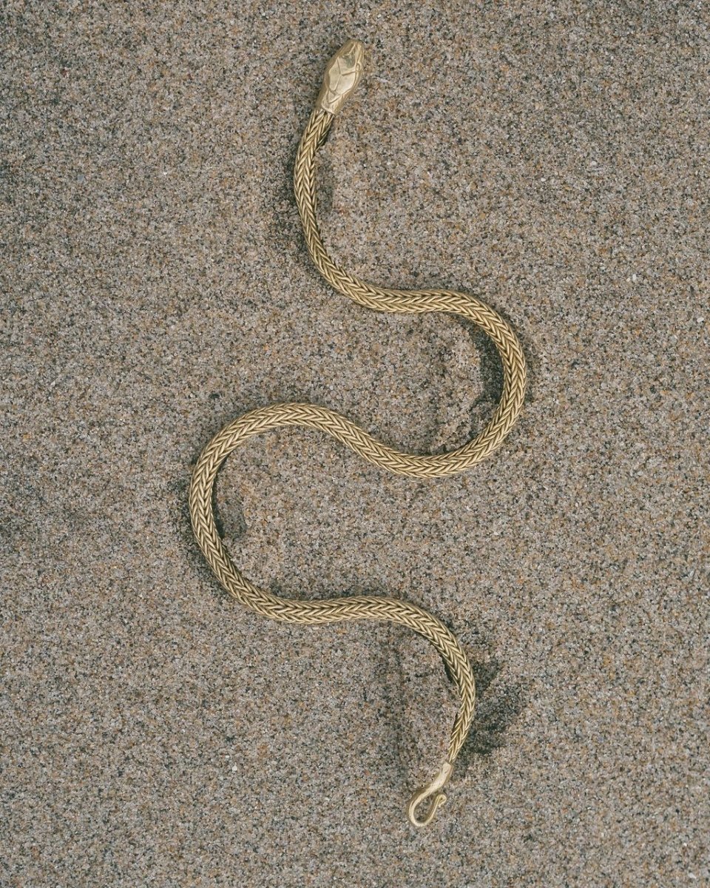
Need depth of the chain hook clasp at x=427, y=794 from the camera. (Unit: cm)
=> 16.0 cm
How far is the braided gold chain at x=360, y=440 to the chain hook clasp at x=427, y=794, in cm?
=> 5.0 cm
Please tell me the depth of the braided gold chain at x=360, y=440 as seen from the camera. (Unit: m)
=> 0.161 m
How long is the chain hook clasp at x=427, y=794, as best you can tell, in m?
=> 0.010 m
